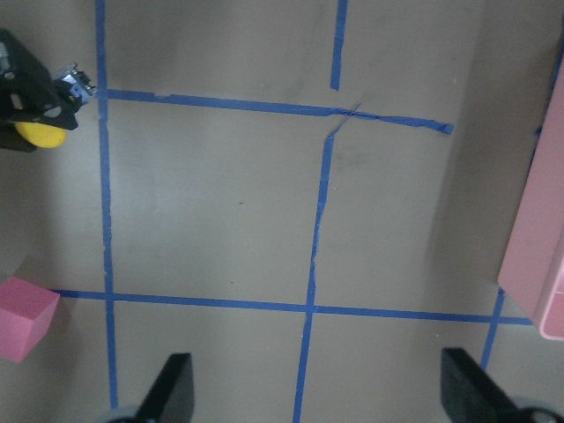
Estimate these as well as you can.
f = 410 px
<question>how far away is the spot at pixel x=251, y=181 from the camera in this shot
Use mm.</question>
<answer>about 458 mm</answer>
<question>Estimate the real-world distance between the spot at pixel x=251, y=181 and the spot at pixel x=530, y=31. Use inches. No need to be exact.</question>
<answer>about 13 in</answer>
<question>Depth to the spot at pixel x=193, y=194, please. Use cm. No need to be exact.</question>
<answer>about 46 cm</answer>
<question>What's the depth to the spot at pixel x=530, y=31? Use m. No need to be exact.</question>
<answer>about 0.42 m</answer>
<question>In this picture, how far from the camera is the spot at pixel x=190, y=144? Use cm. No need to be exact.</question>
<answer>about 45 cm</answer>
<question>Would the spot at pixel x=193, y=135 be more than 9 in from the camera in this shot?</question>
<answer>yep</answer>
